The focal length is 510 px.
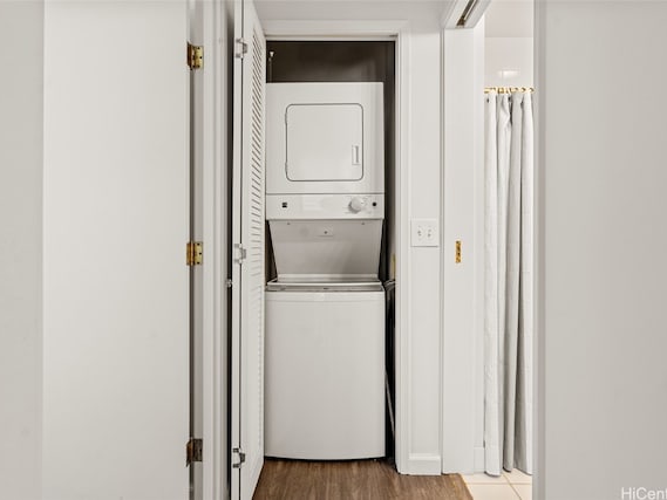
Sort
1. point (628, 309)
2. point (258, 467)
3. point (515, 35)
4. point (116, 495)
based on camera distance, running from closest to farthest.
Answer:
1. point (628, 309)
2. point (116, 495)
3. point (258, 467)
4. point (515, 35)

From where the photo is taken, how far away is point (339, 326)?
93.7 inches

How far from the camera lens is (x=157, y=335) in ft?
5.42

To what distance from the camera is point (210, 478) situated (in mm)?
1720

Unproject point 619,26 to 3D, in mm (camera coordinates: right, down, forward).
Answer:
(416, -325, 731)

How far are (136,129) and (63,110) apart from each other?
0.78ft

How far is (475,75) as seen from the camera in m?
2.32

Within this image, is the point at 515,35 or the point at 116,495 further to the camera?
the point at 515,35

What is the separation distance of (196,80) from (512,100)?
1.48 m

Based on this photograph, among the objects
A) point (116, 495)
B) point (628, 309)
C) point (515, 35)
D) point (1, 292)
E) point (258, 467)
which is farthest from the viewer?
point (515, 35)

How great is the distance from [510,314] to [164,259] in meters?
1.58

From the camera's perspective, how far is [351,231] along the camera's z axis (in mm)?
2632

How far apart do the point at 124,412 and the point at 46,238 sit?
2.02 ft

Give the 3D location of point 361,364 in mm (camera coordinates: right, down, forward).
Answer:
(133, 540, 2385)

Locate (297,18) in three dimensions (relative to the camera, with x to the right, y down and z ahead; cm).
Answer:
(-17, -107, 235)

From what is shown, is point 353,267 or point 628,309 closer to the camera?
point 628,309

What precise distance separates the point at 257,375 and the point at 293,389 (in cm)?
28

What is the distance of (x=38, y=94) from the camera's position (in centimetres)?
53

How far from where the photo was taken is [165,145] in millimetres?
1644

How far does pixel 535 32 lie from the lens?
3.23 ft

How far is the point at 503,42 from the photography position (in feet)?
9.09

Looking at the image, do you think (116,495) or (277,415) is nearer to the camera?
(116,495)

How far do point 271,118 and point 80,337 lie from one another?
4.48ft
